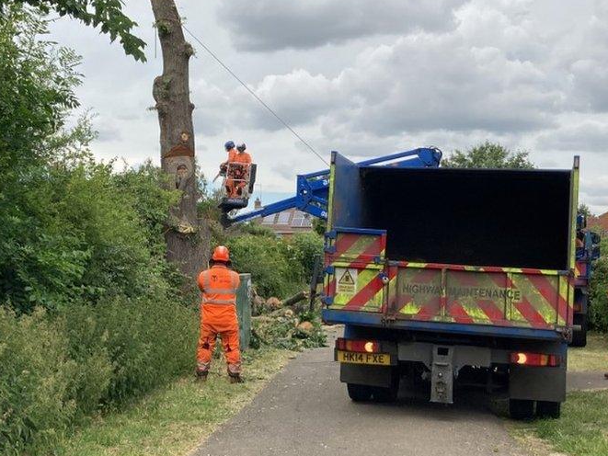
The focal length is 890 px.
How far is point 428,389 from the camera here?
11.5m

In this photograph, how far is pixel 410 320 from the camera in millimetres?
9065

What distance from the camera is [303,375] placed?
12273 mm

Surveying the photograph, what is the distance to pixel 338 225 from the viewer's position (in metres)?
9.64

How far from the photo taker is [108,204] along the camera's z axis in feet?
41.2

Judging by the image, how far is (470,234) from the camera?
11.6 metres

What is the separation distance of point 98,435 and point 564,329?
453cm

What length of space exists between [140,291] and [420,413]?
518 centimetres

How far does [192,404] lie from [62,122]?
15.6ft

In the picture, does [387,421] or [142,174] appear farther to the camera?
[142,174]

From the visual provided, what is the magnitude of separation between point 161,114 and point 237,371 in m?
6.34

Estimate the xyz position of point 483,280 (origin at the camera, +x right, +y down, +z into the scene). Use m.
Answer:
(1.78, 0.53, 8.94)

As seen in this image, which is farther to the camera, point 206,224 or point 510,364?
point 206,224

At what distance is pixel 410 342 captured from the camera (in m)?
9.41

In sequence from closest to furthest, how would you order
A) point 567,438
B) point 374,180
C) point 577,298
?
point 567,438, point 374,180, point 577,298

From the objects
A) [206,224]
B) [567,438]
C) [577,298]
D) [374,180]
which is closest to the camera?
[567,438]

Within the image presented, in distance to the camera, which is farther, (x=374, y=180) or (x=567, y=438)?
(x=374, y=180)

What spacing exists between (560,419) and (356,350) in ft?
7.22

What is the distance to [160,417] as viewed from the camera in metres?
8.33

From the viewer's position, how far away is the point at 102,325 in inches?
342

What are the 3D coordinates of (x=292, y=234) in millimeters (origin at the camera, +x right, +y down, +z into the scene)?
(-466, 288, 37093)

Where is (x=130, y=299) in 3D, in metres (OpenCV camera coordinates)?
(-2.38, 0.98, 12.02)

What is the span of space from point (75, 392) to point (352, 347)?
3.12 m
